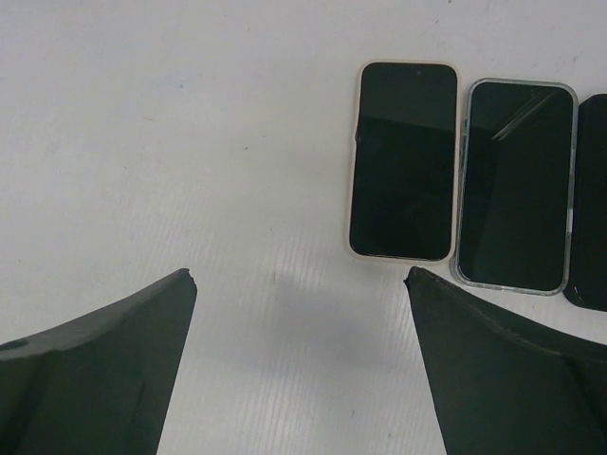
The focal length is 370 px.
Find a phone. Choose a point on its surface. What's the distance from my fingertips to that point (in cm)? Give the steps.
Where the fingertips would meet: pixel (301, 276), depth ≈ 14.9 cm
Phone: pixel (405, 137), depth ≈ 26.8 cm
Forward = object depth − fingertip depth = 26.8 − 14.9 = 11.9 cm
Right of the fingertips ≈ 7.4 cm
Down from the fingertips ≈ -8.6 cm
Straight-line distance = √(forward² + right² + down²) = √(11.9² + 7.4² + (-8.6)²) = 16.4 cm
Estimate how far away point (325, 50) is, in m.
0.290
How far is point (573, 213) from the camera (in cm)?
24.9
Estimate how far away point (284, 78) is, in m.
0.290
